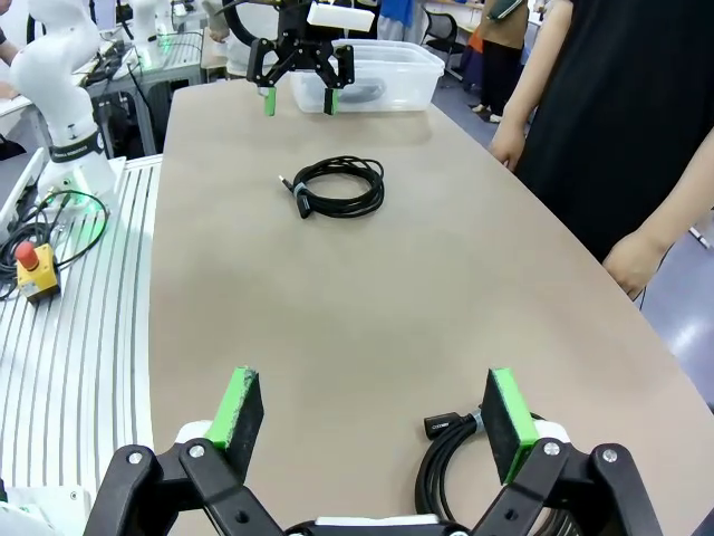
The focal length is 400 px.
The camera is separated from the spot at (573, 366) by 39.6 centimetres.
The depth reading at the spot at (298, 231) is 51.9 centimetres.
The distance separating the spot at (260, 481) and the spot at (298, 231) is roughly 31.8 centimetres.
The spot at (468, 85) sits 348.7 centimetres from the camera.
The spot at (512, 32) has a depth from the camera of 246.7 centimetres.
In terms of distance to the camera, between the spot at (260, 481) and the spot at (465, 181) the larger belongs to the spot at (465, 181).
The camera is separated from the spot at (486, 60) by 282.7 centimetres.
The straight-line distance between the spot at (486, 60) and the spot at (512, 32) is 38.2 centimetres.
